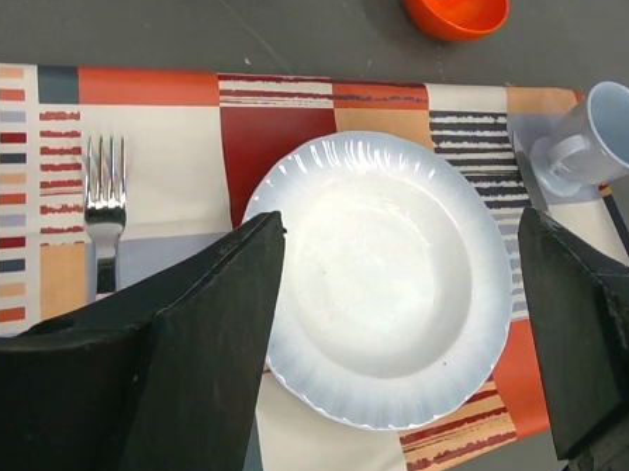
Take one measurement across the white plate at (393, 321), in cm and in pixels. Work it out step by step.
Physical size ~ 20.6 cm
Opposite edges: (360, 133), (406, 427)
Size in pixels = sqrt((406 - 360)**2 + (427 - 133)**2) = 298 px
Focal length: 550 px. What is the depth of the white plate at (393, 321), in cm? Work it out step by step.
Distance from the camera = focal length * physical size / size in pixels = 550 * 20.6 / 298 = 38.0 cm
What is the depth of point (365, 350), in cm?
37.5
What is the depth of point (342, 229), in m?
0.410
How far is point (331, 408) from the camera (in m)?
0.330
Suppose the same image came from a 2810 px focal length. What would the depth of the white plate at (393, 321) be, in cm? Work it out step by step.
Distance from the camera = focal length * physical size / size in pixels = 2810 * 20.6 / 298 = 194.2 cm
